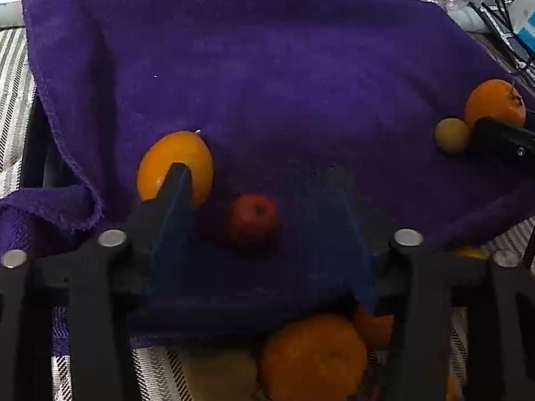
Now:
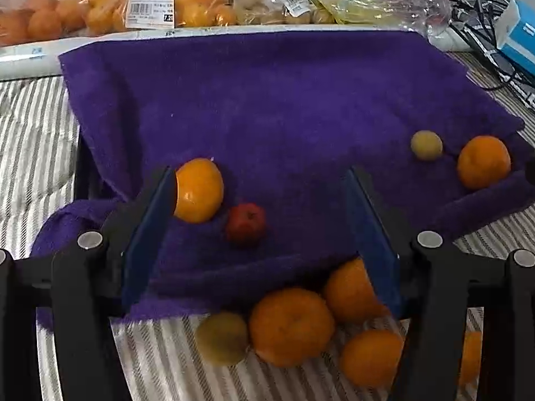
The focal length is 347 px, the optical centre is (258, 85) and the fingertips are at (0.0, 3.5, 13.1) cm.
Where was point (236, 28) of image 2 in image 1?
out of view
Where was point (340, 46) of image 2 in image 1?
[355, 9]
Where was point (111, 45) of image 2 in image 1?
out of view
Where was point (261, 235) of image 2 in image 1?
[272, 237]
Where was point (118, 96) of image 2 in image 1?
[90, 50]
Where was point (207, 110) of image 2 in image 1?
[201, 72]
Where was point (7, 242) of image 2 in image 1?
out of view
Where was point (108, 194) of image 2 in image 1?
[67, 179]
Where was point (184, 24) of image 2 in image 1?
out of view
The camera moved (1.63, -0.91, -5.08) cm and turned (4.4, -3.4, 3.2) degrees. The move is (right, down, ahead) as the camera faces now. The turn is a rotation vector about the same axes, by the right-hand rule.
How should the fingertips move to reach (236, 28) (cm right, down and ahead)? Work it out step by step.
In image 1: out of view, so can't triangulate
Depth ≈ 31.9 cm
Right of the camera = (x - centre x) · depth / focal length = (236 - 258) · 31.9 / 347 = -2.0 cm
Down from the camera = (y - centre y) · depth / focal length = (28 - 85) · 31.9 / 347 = -5.2 cm
Offset = (right, down, depth) - fingertips = (-2.0, -5.2, 31.9) - (0.0, 3.5, 13.1) = (-2.0, -8.7, 18.8) cm
Would the fingertips close on that exact spot? no
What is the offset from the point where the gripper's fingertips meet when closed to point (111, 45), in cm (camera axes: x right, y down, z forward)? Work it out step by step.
In image 1: out of view, so can't triangulate
Depth ≈ 26.9 cm
Right of the camera ≈ -12.2 cm
Down from the camera ≈ -3.3 cm
Offset = (right, down, depth) - fingertips = (-12.2, -3.3, 26.9) - (0.0, 3.5, 13.1) = (-12.2, -6.8, 13.8) cm
Would the fingertips close on that exact spot? no
